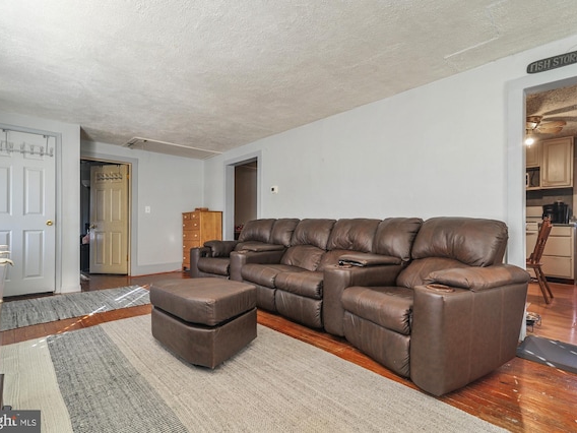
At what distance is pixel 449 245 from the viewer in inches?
91.9

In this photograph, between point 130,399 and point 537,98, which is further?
point 537,98

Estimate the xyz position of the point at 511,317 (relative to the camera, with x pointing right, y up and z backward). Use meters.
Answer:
(1.39, -0.63, -1.85)

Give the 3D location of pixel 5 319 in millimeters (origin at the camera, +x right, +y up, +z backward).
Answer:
(-2774, -1013, -3028)

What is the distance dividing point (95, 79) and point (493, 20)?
334 cm

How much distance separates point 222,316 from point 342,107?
2.79 meters

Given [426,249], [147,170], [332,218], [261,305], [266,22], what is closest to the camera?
[266,22]

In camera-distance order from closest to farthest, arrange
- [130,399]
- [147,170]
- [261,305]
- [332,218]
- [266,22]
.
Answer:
[130,399] → [266,22] → [261,305] → [332,218] → [147,170]

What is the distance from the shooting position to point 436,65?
2.58 metres

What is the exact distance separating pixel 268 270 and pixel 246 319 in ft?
3.15

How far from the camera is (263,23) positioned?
2.06m

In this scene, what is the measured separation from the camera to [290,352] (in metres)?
2.22

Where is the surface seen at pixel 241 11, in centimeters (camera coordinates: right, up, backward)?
(-30, 131, -194)

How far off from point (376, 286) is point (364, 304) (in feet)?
1.50

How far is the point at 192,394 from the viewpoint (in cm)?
168

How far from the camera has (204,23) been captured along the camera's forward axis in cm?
207

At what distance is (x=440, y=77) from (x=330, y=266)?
6.77 ft

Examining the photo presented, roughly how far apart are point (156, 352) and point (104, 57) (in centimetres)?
238

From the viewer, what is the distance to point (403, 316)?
1.77 m

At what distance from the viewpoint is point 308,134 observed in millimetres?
4295

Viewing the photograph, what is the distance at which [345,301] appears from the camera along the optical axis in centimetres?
221

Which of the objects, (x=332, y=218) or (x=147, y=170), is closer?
(x=332, y=218)

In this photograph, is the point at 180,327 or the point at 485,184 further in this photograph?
the point at 485,184
